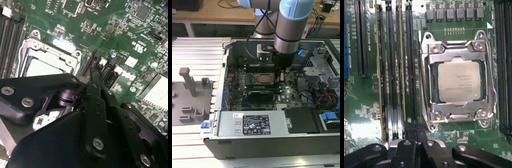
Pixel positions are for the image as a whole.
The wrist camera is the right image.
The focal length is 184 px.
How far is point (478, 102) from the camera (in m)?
0.186
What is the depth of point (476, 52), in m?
0.186
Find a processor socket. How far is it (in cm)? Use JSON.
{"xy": [459, 81], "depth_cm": 18.5}
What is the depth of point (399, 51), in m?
0.188
